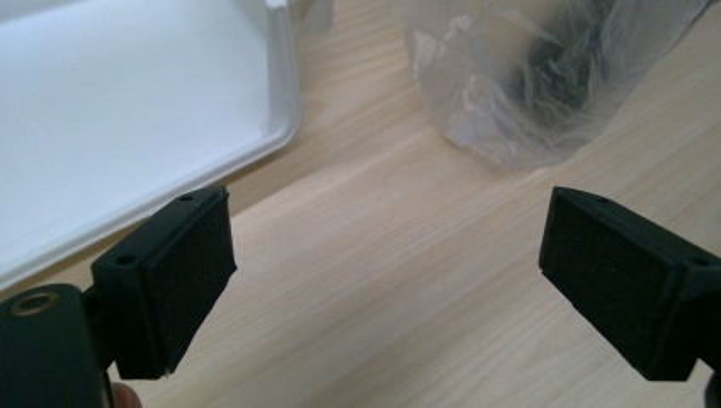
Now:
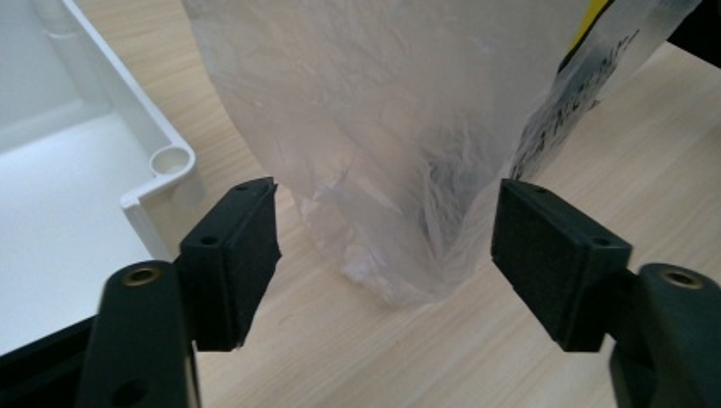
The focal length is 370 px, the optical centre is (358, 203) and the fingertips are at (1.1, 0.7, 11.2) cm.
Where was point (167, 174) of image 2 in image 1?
out of view
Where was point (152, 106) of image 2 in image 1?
out of view
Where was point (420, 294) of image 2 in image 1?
[534, 159]
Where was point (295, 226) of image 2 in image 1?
[404, 86]
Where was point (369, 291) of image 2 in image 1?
[474, 157]
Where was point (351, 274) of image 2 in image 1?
[456, 139]
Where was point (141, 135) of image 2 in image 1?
out of view
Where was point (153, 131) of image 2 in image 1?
out of view
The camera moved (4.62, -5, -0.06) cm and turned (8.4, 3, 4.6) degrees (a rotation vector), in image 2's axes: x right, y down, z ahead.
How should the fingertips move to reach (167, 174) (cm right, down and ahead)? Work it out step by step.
Match in image 1: out of view, so can't triangulate
Depth ≈ 15.6 cm
Right of the camera = (x - centre x) · depth / focal length = (167 - 358) · 15.6 / 370 = -8.1 cm
Down from the camera = (y - centre y) · depth / focal length = (174 - 203) · 15.6 / 370 = -1.2 cm
From the fingertips = (right, down, depth) - fingertips = (-8.1, -1.2, 15.6) - (1.1, 0.7, 11.2) = (-9.2, -1.9, 4.4) cm
Between the fingers? no
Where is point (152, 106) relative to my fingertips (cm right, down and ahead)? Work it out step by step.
Match in image 1: out of view, so can't triangulate
Depth ≈ 17.4 cm
Right of the camera = (x - centre x) · depth / focal length = (152 - 358) · 17.4 / 370 = -9.7 cm
Down from the camera = (y - centre y) · depth / focal length = (106 - 203) · 17.4 / 370 = -4.6 cm
From the fingertips = (right, down, depth) - fingertips = (-9.7, -4.6, 17.4) - (1.1, 0.7, 11.2) = (-10.8, -5.3, 6.2) cm
Between the fingers? no
